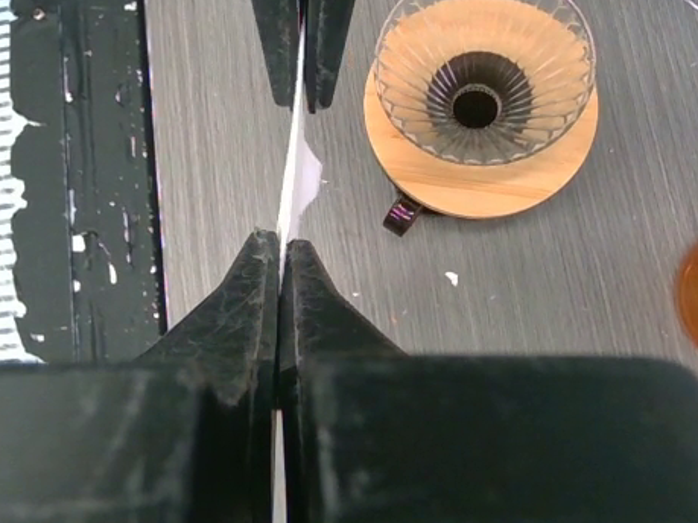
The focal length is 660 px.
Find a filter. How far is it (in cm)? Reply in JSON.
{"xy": [484, 63], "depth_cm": 34.6}
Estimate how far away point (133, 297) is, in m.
0.450
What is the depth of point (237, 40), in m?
0.474
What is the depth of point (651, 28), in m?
0.432
